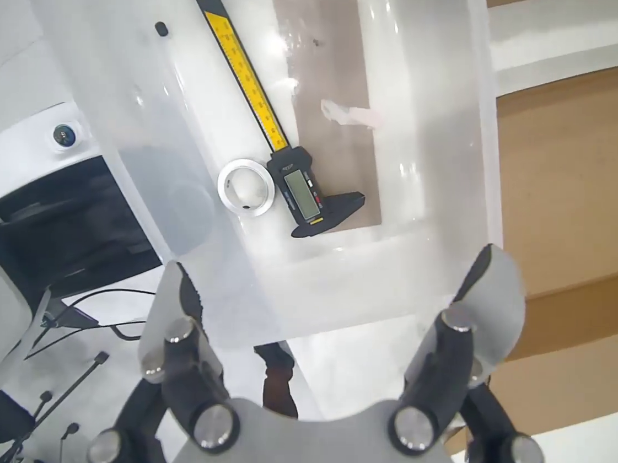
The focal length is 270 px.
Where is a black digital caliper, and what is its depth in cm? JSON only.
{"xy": [297, 189], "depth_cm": 21.7}
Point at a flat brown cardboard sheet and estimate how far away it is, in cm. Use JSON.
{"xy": [329, 69], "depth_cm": 19.5}
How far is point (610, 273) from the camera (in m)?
0.258
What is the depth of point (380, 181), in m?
0.229
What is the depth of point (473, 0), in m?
0.103
